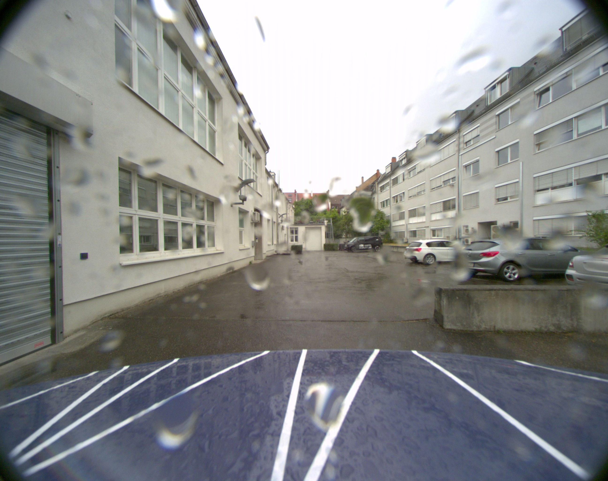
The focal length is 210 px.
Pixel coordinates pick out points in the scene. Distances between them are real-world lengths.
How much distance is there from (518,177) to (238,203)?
2084cm

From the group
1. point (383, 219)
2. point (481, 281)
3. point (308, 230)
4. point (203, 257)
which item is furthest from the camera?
point (383, 219)

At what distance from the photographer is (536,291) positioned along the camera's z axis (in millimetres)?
6599

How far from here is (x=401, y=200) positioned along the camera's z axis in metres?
37.9

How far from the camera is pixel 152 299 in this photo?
5140 mm

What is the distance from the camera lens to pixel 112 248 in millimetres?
4114

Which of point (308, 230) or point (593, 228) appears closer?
point (593, 228)

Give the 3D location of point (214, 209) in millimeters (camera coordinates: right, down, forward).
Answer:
(-3767, -1369, 8869)

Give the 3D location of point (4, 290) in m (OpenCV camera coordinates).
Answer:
(-3.81, 0.60, 2.71)

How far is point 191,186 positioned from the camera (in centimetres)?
669

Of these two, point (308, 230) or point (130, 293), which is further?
point (308, 230)

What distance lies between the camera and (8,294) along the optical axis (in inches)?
107

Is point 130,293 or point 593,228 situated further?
point 593,228

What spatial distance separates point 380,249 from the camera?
26.1 meters

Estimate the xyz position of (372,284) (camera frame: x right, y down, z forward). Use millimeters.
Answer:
(2448, 1506, 7800)

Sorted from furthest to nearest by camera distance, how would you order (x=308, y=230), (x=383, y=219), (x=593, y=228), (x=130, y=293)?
(x=383, y=219) → (x=308, y=230) → (x=593, y=228) → (x=130, y=293)

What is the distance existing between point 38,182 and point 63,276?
4.60 ft

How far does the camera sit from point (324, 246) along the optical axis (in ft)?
99.7

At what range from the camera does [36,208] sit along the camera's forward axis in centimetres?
300

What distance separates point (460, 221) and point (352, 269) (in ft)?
57.4

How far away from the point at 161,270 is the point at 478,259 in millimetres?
10055

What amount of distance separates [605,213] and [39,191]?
73.3 ft

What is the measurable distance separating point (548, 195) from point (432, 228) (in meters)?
12.2
